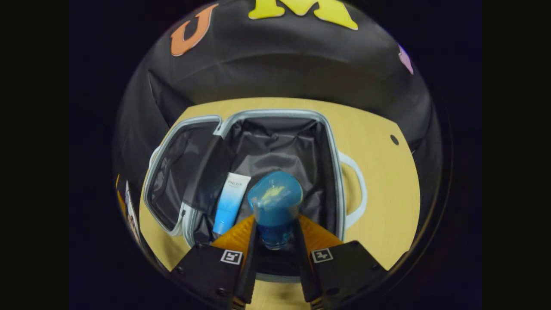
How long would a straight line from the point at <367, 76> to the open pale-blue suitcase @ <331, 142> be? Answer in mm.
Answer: 480 mm
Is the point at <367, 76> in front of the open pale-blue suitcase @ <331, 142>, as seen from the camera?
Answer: no
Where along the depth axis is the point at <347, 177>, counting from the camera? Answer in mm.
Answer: 307 mm
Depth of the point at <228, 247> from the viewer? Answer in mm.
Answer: 80 mm
